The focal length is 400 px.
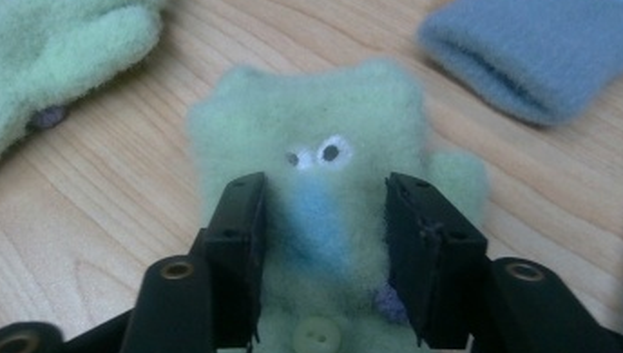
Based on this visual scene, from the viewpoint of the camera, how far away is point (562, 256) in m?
0.116

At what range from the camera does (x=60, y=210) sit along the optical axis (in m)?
0.125

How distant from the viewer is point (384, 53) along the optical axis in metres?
0.155

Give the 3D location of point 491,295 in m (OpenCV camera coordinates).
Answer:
(0.028, 0.019, 0.063)

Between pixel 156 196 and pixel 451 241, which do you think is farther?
pixel 156 196

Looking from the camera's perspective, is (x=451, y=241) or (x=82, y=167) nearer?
(x=451, y=241)

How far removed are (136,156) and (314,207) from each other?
7.8 centimetres

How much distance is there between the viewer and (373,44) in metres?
0.157

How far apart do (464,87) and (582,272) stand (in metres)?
0.070

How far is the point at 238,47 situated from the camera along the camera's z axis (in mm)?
158

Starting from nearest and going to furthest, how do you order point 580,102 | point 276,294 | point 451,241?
point 451,241
point 276,294
point 580,102

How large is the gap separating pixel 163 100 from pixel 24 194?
0.190 ft

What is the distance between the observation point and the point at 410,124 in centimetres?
9.7

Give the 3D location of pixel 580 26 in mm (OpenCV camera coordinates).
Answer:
(91, -51, 140)

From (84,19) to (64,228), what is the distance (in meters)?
0.072

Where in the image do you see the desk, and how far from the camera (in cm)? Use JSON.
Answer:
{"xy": [131, 245], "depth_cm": 12.0}

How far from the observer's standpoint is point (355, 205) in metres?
0.090

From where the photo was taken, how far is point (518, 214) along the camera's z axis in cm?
12.3
